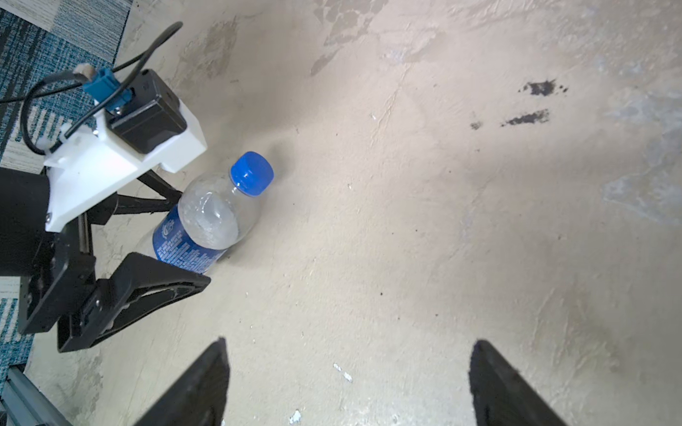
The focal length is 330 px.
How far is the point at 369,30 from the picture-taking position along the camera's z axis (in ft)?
0.859

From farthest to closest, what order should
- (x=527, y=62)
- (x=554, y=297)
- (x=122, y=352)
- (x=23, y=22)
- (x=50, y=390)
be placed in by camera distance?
(x=23, y=22) > (x=50, y=390) > (x=122, y=352) > (x=527, y=62) > (x=554, y=297)

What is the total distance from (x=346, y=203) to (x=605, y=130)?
15.7cm

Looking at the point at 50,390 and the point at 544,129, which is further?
the point at 50,390

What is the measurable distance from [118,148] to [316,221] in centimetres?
13.5

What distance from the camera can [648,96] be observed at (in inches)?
5.89

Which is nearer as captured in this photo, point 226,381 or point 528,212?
point 226,381

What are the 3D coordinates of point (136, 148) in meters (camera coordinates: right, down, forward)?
(-0.116, -0.035, 0.187)

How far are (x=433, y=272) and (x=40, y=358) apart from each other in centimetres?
64.9

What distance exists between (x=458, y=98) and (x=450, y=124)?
1.7cm

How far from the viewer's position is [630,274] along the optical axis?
0.146m

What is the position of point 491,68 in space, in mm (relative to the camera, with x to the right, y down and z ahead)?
(95, -85, 196)

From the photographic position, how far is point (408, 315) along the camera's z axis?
20.4cm

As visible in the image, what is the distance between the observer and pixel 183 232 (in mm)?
277

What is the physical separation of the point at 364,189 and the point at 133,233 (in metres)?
0.354

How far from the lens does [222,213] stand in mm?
267

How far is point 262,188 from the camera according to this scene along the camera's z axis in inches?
10.14

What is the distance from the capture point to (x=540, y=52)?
18.1 centimetres

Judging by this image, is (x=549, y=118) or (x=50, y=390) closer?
(x=549, y=118)

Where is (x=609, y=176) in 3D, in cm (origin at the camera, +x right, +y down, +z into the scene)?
(13.0, -1.7, 15.5)

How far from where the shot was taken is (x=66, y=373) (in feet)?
1.559

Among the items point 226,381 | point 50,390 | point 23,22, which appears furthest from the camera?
point 23,22

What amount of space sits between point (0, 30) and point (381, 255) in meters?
0.795
